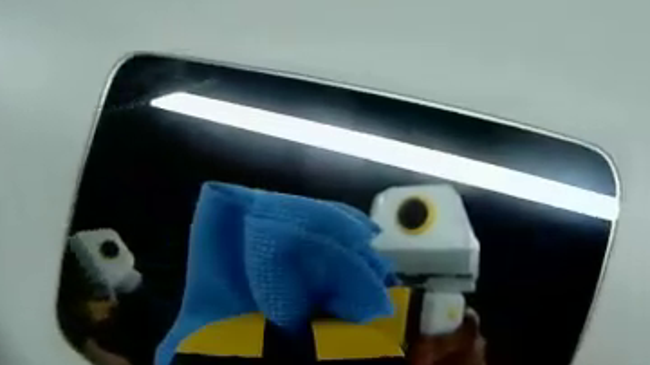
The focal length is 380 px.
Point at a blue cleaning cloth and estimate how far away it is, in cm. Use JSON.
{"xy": [291, 259], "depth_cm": 10.1}
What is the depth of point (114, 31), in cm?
19.7
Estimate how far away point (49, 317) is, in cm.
18.0
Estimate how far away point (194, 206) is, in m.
0.153
